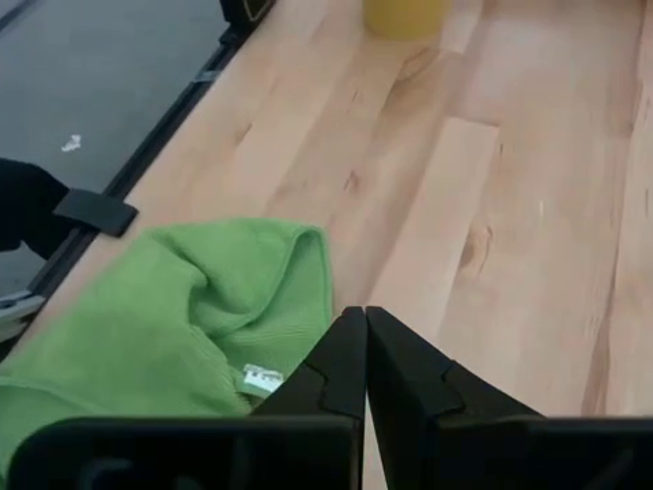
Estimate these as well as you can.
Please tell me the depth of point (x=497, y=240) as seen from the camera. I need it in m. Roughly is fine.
0.29m
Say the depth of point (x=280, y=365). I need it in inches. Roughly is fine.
10in
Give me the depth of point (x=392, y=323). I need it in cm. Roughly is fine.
10cm
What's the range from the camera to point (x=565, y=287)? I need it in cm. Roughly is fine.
27cm
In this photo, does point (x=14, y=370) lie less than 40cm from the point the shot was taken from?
yep
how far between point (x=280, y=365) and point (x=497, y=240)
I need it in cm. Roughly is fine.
16cm
